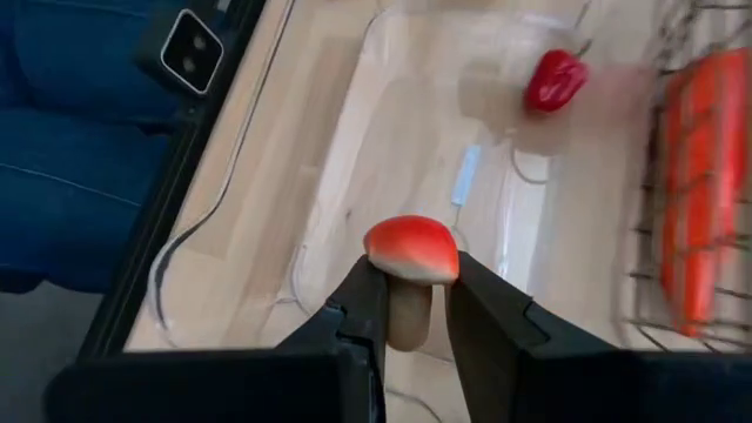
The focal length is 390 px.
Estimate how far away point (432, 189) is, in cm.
24.0
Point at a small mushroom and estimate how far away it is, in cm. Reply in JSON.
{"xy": [408, 242], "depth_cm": 8.7}
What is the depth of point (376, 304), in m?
0.07
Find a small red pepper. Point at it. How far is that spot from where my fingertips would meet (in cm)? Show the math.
Where the fingertips would meet: pixel (413, 278), depth ~ 10.9 cm
Small red pepper: pixel (559, 76), depth ~ 21.6 cm
Ahead = object depth - fingertip depth = 21.6 - 10.9 = 10.7 cm
Right of the fingertips ~ 9.3 cm
Down from the fingertips ~ -9.6 cm
Total distance = sqrt(ahead**2 + right**2 + down**2) = sqrt(10.7**2 + 9.3**2 + (-9.6)**2) = 17.1 cm
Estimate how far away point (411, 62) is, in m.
0.26
